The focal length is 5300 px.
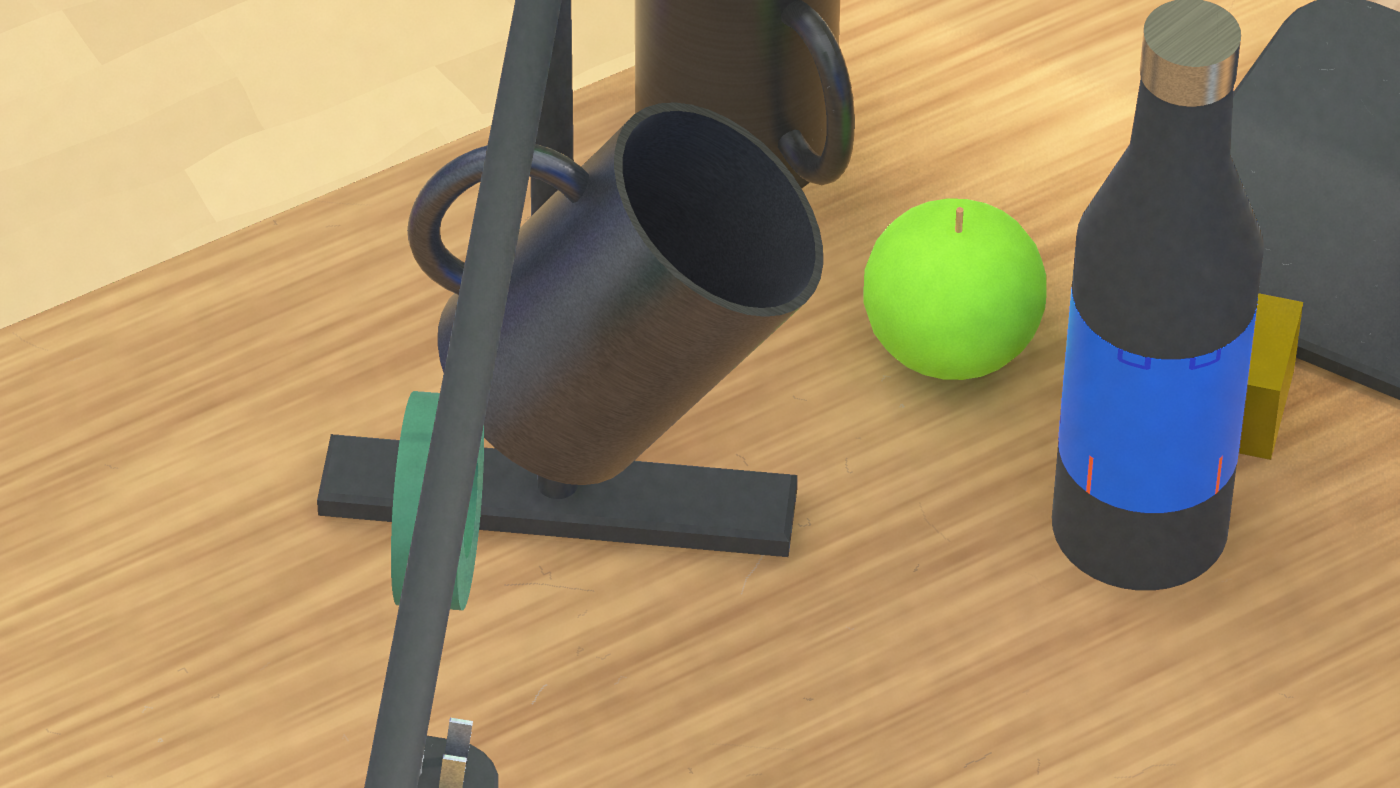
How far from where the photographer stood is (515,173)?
60.51 inches

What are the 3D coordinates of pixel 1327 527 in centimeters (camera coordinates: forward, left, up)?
(179.7, -21.3, -4.5)

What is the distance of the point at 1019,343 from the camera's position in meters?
1.817

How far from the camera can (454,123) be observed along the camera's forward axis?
3.045 m

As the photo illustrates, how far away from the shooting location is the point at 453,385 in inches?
58.29

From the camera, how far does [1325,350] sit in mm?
1837

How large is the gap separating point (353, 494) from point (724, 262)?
209mm

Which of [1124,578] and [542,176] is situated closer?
[542,176]

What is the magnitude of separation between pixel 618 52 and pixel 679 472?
130.9 centimetres

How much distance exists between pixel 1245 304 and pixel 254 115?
4.692 ft

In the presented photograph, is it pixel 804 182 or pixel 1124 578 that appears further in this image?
pixel 804 182

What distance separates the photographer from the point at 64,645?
1.758m

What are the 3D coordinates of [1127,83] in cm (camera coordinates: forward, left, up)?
(193.9, -15.6, 11.4)

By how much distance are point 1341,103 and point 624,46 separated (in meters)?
1.207

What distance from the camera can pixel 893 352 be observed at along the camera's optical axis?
1.823m

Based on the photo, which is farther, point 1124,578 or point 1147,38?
point 1124,578

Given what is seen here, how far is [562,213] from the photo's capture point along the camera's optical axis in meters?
1.588
